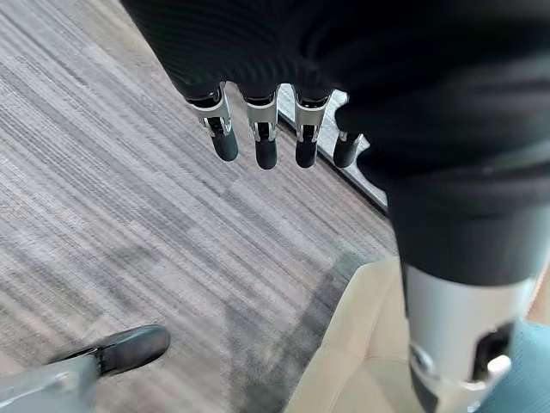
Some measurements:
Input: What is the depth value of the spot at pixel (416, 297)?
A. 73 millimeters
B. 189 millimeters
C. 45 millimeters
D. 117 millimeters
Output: A.
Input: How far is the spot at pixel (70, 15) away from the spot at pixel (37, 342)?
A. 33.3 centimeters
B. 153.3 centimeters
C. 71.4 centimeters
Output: C.
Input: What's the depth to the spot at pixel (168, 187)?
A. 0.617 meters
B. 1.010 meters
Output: A.
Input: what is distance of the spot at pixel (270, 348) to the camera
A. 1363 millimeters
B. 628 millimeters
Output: B.
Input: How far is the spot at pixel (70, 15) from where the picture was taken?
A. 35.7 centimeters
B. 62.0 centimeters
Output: B.
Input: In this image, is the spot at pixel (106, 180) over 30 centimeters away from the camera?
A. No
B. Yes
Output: B.
